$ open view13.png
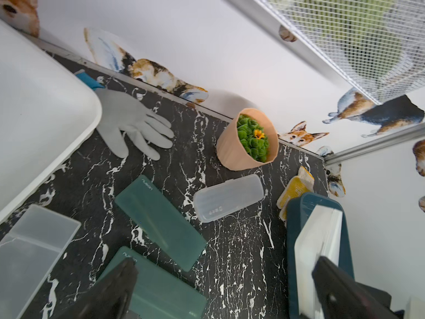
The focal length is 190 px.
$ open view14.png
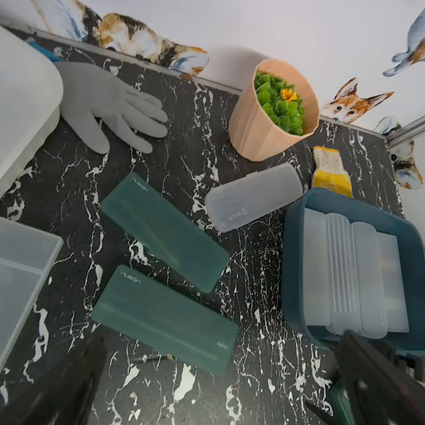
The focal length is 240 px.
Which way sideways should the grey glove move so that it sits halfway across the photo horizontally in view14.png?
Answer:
Right.
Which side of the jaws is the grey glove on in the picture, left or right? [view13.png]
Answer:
Left.
